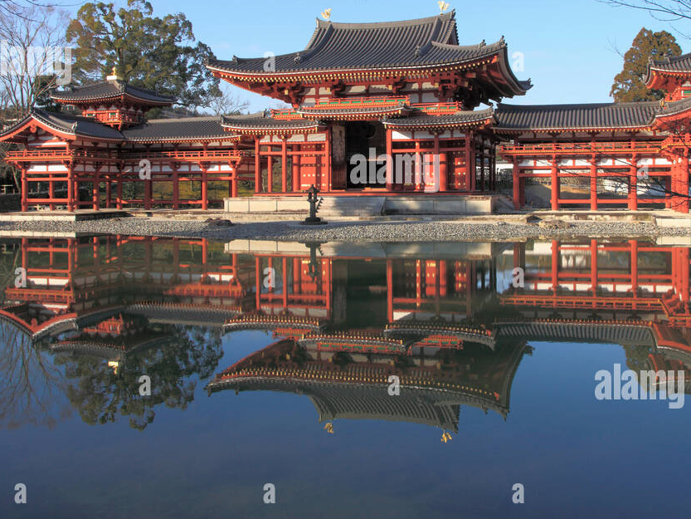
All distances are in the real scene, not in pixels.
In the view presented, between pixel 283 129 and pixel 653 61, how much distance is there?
16.5m

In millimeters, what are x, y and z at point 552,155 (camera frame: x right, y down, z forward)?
(8464, -4244, 24199)

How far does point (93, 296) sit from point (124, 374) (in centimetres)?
484

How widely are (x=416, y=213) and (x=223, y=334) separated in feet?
55.2

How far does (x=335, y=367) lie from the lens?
6.65m

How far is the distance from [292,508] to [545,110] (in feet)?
81.6

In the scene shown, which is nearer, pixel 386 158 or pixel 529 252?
pixel 529 252

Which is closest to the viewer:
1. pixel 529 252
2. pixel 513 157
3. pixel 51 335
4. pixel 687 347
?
pixel 687 347

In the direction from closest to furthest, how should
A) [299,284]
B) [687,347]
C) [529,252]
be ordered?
[687,347] < [299,284] < [529,252]

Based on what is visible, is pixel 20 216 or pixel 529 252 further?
pixel 20 216

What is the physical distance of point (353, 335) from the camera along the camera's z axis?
7.87 metres

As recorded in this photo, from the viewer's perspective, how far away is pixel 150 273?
13.3 m

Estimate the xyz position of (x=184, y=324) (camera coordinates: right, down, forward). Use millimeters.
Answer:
(-2189, 867, 8724)

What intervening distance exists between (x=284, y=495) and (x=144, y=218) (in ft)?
86.0

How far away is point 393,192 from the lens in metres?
25.1

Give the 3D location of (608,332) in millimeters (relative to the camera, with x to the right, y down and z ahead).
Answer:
(3431, 948, 7824)

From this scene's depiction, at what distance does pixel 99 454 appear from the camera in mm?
4701

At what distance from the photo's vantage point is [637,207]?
26.2 meters

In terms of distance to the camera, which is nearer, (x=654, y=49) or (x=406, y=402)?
(x=406, y=402)

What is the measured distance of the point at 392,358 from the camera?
22.8ft

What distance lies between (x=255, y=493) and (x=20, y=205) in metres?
36.8

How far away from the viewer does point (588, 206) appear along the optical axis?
27346mm

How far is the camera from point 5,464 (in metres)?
4.63
